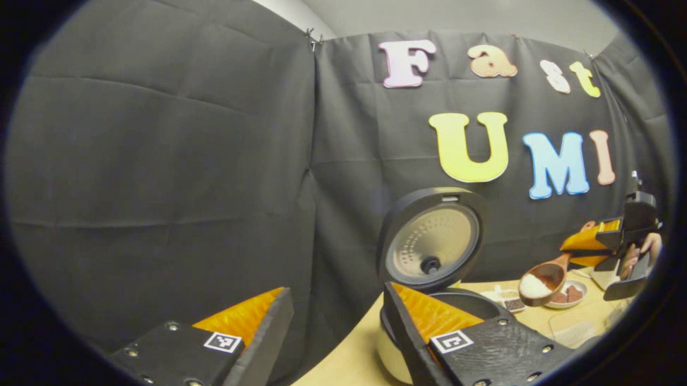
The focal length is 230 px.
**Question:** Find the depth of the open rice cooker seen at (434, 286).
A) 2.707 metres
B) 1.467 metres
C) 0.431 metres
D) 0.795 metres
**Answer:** C) 0.431 metres

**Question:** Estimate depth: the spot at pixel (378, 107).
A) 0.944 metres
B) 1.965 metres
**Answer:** A) 0.944 metres

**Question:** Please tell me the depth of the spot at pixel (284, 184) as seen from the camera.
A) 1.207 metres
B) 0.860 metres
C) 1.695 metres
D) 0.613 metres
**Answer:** B) 0.860 metres

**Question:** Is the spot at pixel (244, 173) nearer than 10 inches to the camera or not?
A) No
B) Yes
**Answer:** A) No

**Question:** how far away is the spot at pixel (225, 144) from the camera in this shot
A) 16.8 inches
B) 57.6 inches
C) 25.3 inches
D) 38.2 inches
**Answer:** C) 25.3 inches

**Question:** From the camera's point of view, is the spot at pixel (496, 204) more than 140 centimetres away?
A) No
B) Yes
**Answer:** A) No

